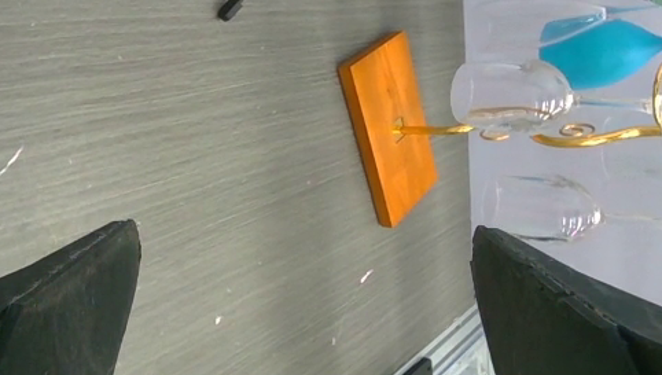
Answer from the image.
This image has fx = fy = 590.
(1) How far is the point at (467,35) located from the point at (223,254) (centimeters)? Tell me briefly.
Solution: The distance from the point at (467,35) to the point at (223,254) is 57.8 cm.
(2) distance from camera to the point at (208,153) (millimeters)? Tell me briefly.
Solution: The distance from the camera to the point at (208,153) is 527 mm.
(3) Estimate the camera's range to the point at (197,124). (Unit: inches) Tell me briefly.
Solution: From the lens, the point at (197,124) is about 20.2 in away.
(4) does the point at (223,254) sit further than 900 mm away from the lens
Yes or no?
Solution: no
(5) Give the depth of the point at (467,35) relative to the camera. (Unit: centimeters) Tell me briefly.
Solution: Measured from the camera, the point at (467,35) is 93.0 cm away.
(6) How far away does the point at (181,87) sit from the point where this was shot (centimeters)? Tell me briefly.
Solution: In this image, the depth of the point at (181,87) is roughly 49.7 cm.
